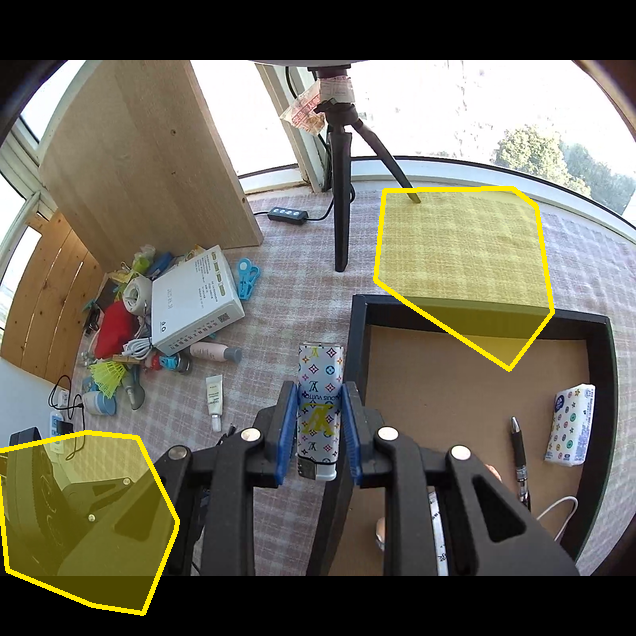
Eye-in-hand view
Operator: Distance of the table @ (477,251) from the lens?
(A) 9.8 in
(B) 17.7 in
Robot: A
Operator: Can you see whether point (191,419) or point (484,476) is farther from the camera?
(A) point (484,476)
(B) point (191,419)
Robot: B
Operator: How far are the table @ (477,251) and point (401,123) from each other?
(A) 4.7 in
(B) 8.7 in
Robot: B
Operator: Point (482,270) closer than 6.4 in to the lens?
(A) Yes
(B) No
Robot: B
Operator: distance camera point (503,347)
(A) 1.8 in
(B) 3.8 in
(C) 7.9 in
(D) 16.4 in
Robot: C
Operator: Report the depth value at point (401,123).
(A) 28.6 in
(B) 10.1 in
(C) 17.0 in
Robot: B
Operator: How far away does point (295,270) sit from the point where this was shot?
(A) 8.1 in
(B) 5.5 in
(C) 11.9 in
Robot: C
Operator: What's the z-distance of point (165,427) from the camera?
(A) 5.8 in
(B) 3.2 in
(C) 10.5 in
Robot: C
